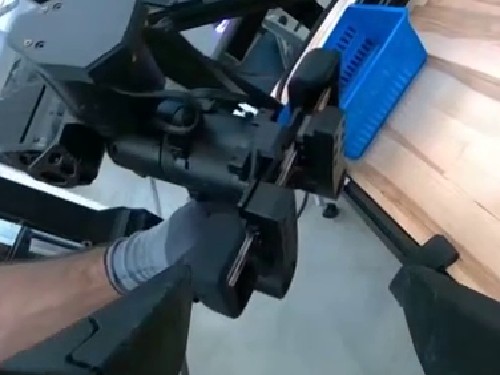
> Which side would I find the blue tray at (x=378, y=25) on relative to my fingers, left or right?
Right
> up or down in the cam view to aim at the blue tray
Up
